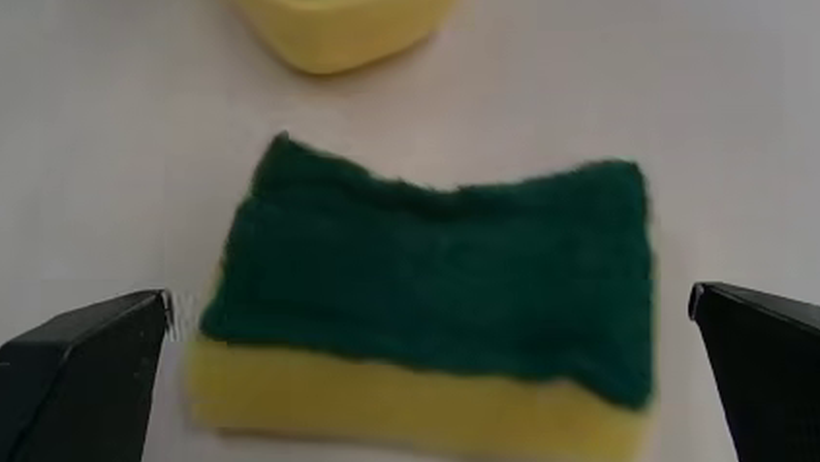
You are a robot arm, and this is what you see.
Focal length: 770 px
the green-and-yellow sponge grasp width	2 inches
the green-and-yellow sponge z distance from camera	5 inches
